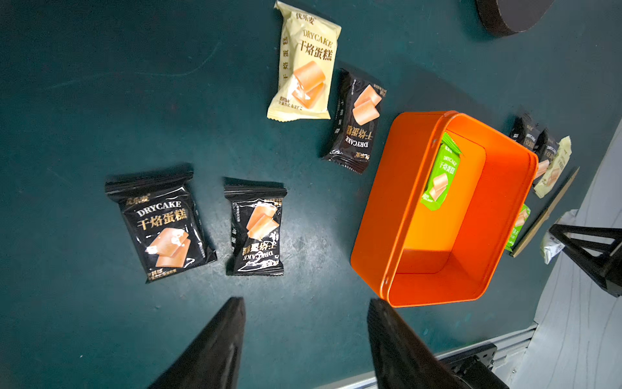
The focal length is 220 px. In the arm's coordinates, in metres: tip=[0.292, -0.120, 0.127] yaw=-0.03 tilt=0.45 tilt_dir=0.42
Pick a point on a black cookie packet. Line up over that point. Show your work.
Black cookie packet: at (361, 95)
Where the gripper would land: (260, 221)
Error right in the picture: about 0.095 m
Error up in the picture: about 0.097 m
Picture right, in the arm's axes = (cos(yaw), sin(yaw)) = (cos(-0.03), sin(-0.03)) = (1.000, -0.030)
Picture up, in the arm's axes = (-sin(yaw), cos(yaw)) = (0.030, 1.000)
Move = error right * picture right + error up * picture up = 0.095 * (1.000, -0.030) + 0.097 * (0.030, 1.000) = (0.098, 0.094) m
Goal = tip + move = (0.292, -0.120) + (0.098, 0.094) = (0.390, -0.026) m
Length of the move = sqrt(0.098^2 + 0.094^2) = 0.136 m
Lined up before the move (within 0.02 m)? 0.136 >= 0.02, so no
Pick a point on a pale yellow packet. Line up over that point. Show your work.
Pale yellow packet: at (309, 34)
Where the gripper would land: (260, 221)
Error right in the picture: about 0.045 m
Error up in the picture: about 0.133 m
Picture right, in the arm's axes = (cos(yaw), sin(yaw)) = (cos(-0.03), sin(-0.03)) = (1.000, -0.030)
Picture up, in the arm's axes = (-sin(yaw), cos(yaw)) = (0.030, 1.000)
Move = error right * picture right + error up * picture up = 0.045 * (1.000, -0.030) + 0.133 * (0.030, 1.000) = (0.049, 0.132) m
Goal = tip + move = (0.292, -0.120) + (0.049, 0.132) = (0.341, 0.012) m
Length of the move = sqrt(0.049^2 + 0.132^2) = 0.141 m
Lined up before the move (within 0.02 m)? 0.141 >= 0.02, so no
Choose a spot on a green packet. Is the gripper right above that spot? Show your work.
Green packet: at (448, 157)
Where the gripper would land: (260, 221)
Error right in the picture: about 0.218 m
Error up in the picture: about 0.039 m
Picture right, in the arm's axes = (cos(yaw), sin(yaw)) = (cos(-0.03), sin(-0.03)) = (1.000, -0.030)
Picture up, in the arm's axes = (-sin(yaw), cos(yaw)) = (0.030, 1.000)
Move = error right * picture right + error up * picture up = 0.218 * (1.000, -0.030) + 0.039 * (0.030, 1.000) = (0.219, 0.032) m
Goal = tip + move = (0.292, -0.120) + (0.219, 0.032) = (0.511, -0.088) m
Length of the move = sqrt(0.219^2 + 0.032^2) = 0.221 m
Lined up (within 0.02 m)? 0.221 >= 0.02, so no
